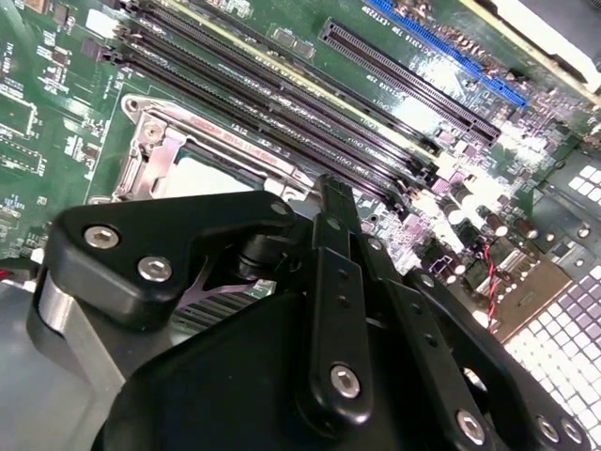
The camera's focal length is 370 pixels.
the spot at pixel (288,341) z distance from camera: 8 cm
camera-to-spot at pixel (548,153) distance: 18 cm
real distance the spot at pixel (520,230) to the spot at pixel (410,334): 14 cm
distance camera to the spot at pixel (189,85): 16 cm
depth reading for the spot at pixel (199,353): 6 cm
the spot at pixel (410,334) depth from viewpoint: 9 cm
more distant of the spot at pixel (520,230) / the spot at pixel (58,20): the spot at pixel (520,230)
